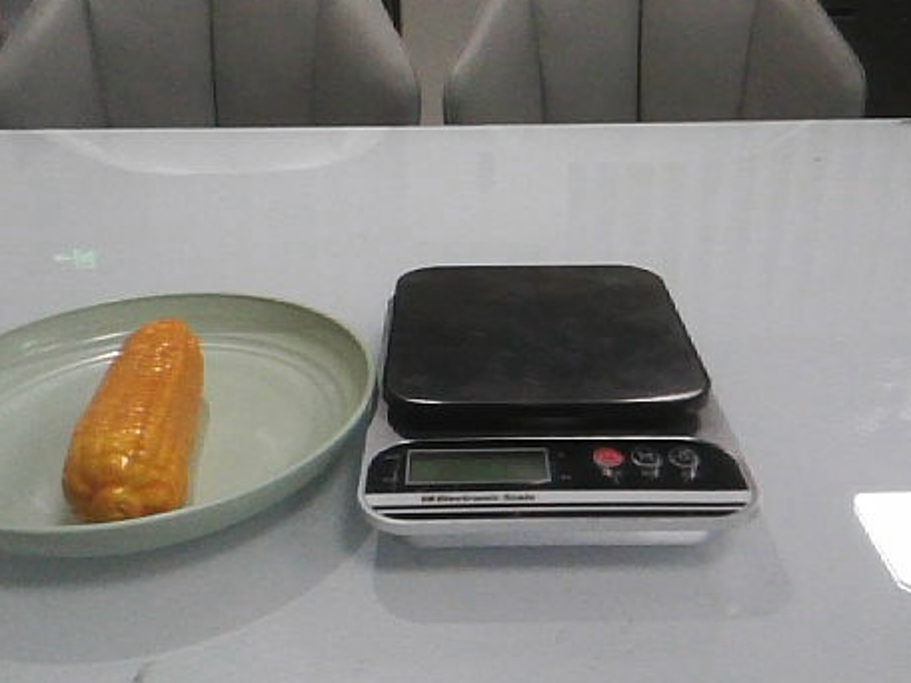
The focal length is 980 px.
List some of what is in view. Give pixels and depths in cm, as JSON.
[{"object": "orange corn cob", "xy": [134, 442], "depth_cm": 35.1}, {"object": "black electronic kitchen scale", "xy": [540, 404], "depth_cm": 39.4}]
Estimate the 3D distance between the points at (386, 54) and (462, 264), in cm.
56.5
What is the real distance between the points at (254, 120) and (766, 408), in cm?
88.3
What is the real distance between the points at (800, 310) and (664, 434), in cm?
21.3
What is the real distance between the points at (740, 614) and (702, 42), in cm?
97.5
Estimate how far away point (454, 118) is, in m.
1.12
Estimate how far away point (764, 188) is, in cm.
77.8
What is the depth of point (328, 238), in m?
0.69
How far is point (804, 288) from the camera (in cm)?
59.6
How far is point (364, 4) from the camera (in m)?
1.17
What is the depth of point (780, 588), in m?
0.35
